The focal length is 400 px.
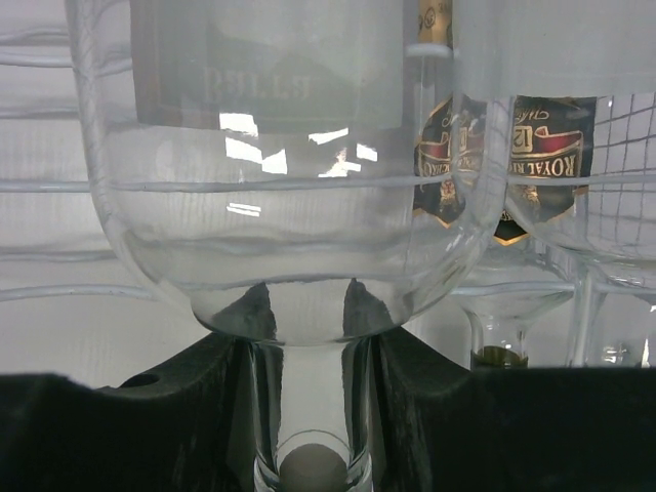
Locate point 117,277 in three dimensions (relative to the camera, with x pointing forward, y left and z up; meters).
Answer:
(0.248, 0.132, -0.018)

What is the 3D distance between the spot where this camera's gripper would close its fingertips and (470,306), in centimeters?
14.4

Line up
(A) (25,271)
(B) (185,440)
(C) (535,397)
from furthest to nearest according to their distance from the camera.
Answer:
(A) (25,271)
(B) (185,440)
(C) (535,397)

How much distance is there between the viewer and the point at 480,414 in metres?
0.036

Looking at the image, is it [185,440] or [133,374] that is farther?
[133,374]

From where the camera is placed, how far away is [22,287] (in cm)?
24.5

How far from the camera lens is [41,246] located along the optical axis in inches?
9.54

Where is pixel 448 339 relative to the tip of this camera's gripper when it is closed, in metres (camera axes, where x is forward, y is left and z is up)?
(0.117, -0.084, -0.041)

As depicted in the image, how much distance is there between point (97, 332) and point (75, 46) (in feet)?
0.556

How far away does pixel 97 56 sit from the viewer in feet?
0.736

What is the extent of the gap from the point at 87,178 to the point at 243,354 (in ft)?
0.649

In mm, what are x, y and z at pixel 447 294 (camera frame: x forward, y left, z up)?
(257, -75, -30)

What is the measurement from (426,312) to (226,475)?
0.653 feet

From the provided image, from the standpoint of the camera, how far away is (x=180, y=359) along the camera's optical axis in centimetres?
8.8

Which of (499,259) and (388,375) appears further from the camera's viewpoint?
(499,259)

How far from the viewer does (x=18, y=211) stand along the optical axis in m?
0.239

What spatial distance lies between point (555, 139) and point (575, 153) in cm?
1.0

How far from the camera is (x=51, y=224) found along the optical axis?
24.1cm

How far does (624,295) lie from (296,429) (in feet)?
0.850

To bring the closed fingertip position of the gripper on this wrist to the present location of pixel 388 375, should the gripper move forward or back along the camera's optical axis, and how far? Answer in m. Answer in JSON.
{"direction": "back", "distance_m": 0.074}

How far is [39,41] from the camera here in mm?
226

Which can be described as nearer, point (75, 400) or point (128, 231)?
point (75, 400)

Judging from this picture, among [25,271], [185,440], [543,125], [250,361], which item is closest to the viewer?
[185,440]

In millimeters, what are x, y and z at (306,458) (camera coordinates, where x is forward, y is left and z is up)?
(115, 7, -61)

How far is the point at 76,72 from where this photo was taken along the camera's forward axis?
0.227 metres

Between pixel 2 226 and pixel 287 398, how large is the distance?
0.230 metres

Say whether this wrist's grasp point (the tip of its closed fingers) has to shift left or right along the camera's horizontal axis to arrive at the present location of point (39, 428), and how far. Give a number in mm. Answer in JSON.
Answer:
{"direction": "left", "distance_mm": 20}
